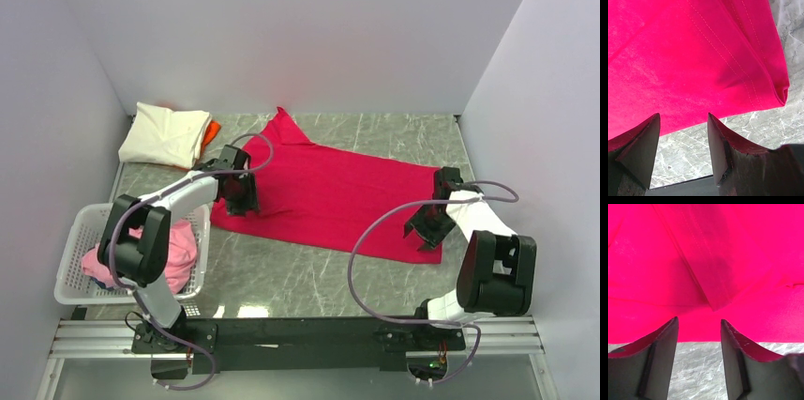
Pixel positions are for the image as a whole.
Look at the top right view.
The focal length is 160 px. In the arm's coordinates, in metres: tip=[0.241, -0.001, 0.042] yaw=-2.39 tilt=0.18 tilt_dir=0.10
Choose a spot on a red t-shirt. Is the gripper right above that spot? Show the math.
Red t-shirt: pixel (657, 61)
Where the gripper would land: (688, 95)
Offset right in the picture: about -0.028 m
Offset up in the picture: about 0.039 m
Picture right, in the arm's axes = (cos(yaw), sin(yaw)) = (cos(-2.39), sin(-2.39)) = (-0.731, -0.683)
Picture up, in the arm's axes = (-sin(yaw), cos(yaw)) = (0.683, -0.731)
Move = offset right * picture right + offset up * picture up = -0.028 * (-0.731, -0.683) + 0.039 * (0.683, -0.731) = (0.047, -0.009) m
Target = tip + move = (0.241, -0.001) + (0.047, -0.009) = (0.288, -0.010) m
Distance to move = sqrt(0.047^2 + (-0.009)^2) = 0.048 m
Lined up (within 0.02 m)? 0.048 >= 0.02, so no
